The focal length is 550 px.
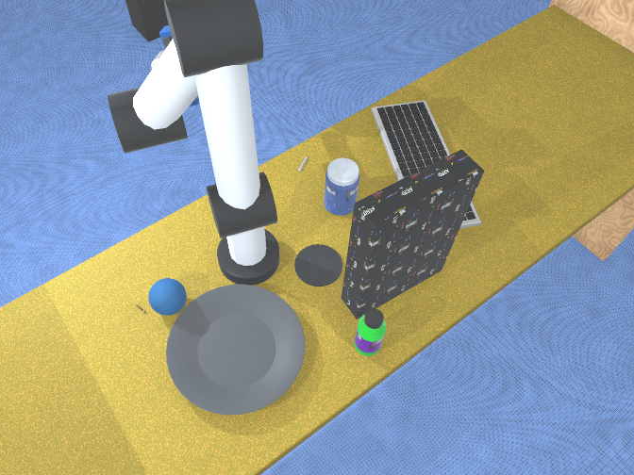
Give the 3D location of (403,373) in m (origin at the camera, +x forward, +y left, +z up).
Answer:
(1.646, -0.255, -0.403)

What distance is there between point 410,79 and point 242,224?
1.69 meters

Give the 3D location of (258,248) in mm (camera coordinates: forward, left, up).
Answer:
(988, 106, -19)

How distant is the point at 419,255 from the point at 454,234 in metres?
0.07

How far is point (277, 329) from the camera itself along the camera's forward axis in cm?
98.2

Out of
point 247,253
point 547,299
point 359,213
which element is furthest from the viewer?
point 547,299

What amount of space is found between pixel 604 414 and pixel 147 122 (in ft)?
4.88

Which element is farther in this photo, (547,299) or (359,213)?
(547,299)

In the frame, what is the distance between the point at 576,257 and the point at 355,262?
4.232ft

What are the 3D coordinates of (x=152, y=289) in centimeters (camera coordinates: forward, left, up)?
(96.1, 28.9, -9.2)

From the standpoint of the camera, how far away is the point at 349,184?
1.05m

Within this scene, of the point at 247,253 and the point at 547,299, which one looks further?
the point at 547,299

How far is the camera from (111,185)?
200.6 cm

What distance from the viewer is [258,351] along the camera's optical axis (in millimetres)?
963

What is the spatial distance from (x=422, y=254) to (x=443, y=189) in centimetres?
17.3

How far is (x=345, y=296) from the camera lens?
3.281 ft

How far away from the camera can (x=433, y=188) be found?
2.631 ft

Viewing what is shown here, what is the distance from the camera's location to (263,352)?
96.2 centimetres

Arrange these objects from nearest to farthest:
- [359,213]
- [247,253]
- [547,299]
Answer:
[359,213]
[247,253]
[547,299]

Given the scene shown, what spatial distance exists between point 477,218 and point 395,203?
398mm

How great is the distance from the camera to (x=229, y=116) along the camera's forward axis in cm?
72.7

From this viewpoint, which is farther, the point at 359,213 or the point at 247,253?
the point at 247,253

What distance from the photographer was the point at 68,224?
74.95 inches
